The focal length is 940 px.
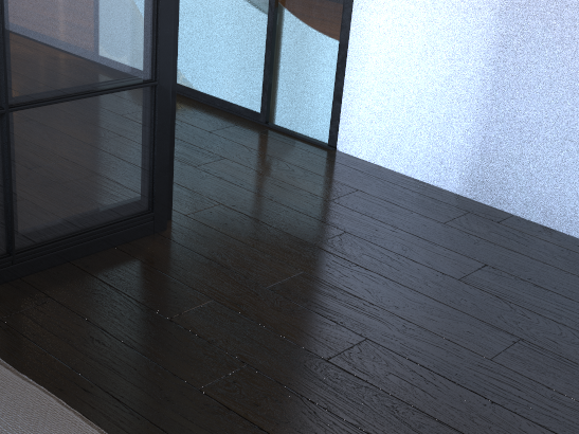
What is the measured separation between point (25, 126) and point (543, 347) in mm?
1349

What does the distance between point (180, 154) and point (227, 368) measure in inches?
54.2

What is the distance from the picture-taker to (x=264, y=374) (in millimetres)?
2046

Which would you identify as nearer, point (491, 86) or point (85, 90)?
point (85, 90)

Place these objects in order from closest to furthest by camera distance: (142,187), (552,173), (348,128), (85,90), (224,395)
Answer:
(224,395) → (85,90) → (142,187) → (552,173) → (348,128)

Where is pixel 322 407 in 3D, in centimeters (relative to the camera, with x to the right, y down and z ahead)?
(7, 40, 195)

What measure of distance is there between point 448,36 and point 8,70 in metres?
1.48

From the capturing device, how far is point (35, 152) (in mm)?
2283

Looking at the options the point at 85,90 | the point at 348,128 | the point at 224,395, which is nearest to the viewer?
the point at 224,395

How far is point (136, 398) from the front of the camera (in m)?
1.92

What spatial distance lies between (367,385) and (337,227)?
85cm

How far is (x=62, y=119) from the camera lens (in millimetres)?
2314

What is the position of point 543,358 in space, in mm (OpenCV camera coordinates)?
(603, 335, 2213)

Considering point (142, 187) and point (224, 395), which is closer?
point (224, 395)

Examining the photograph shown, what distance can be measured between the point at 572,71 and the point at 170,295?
1370mm

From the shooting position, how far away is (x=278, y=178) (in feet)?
10.4

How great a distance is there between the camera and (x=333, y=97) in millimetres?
3438

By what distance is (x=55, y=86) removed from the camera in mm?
2266

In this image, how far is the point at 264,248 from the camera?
264 centimetres

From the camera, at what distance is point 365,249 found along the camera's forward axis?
2693mm

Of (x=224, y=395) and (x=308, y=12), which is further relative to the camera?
(x=308, y=12)

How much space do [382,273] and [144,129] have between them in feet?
2.46

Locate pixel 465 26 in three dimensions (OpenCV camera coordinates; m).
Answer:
(0.55, -0.60, 3.00)
